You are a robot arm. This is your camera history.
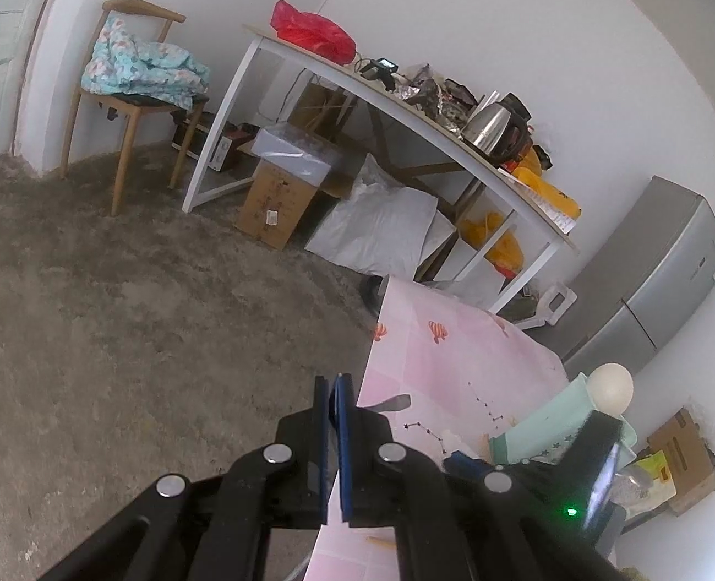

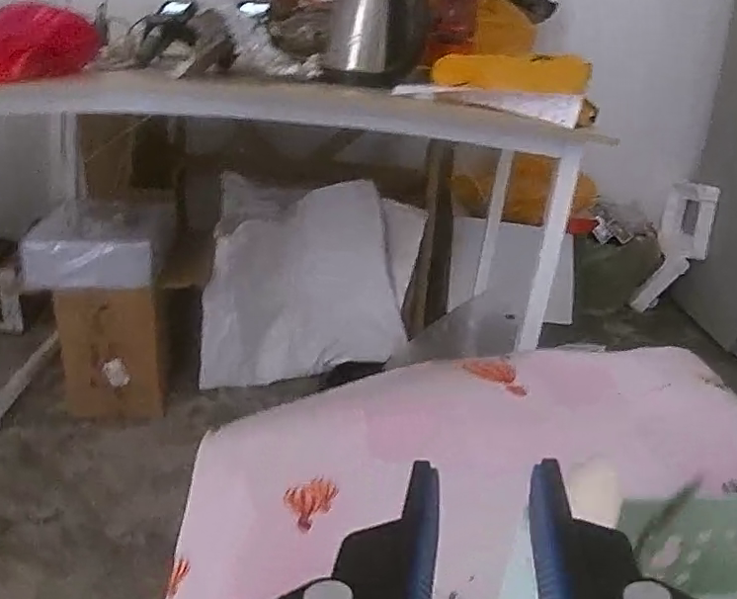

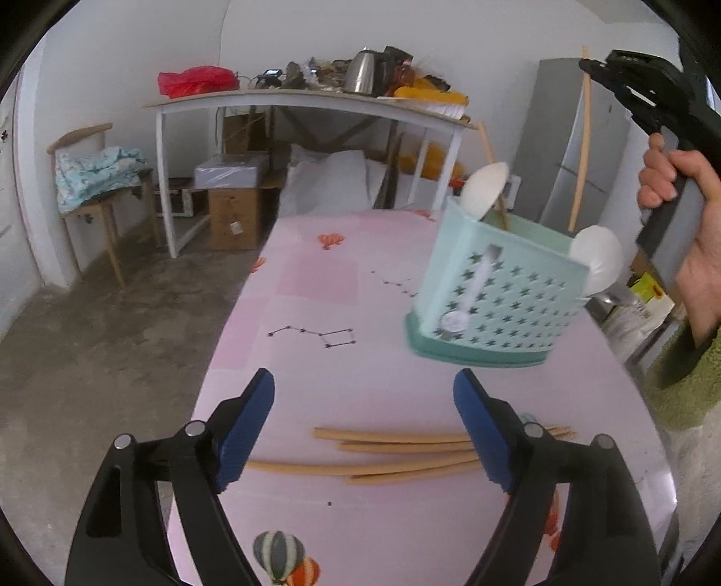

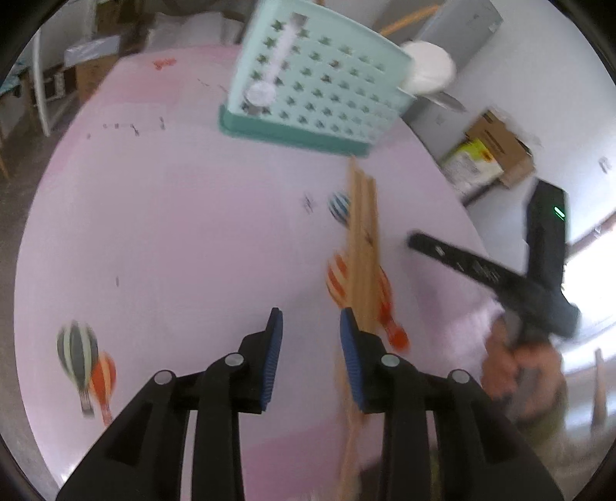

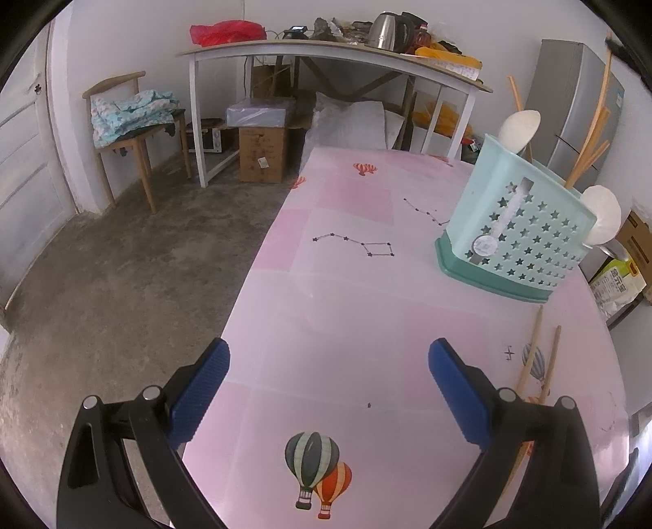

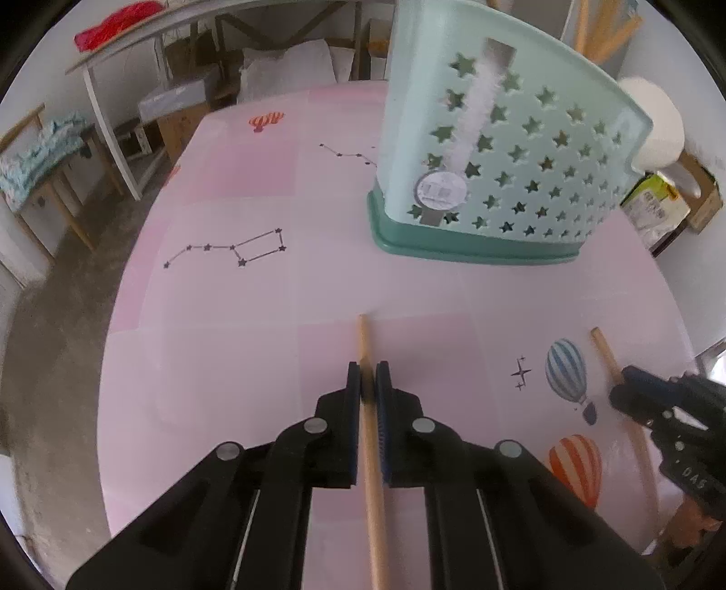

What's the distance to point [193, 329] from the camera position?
131 millimetres

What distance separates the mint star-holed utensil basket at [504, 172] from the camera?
110 millimetres

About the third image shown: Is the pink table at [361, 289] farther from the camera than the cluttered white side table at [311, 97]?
no

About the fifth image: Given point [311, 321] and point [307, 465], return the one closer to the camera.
point [307, 465]

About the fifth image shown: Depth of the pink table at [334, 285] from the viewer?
212 millimetres

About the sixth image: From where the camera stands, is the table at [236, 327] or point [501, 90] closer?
point [501, 90]

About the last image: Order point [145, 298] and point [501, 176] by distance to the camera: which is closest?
point [501, 176]

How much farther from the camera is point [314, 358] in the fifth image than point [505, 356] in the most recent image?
27 millimetres

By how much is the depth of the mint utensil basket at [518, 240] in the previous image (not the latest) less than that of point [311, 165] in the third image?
983 millimetres

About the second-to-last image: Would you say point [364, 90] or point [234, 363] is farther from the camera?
point [364, 90]

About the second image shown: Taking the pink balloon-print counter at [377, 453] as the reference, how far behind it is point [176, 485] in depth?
586 millimetres

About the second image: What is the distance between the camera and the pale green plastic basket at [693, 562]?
265 millimetres

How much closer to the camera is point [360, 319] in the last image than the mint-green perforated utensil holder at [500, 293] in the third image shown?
68 millimetres

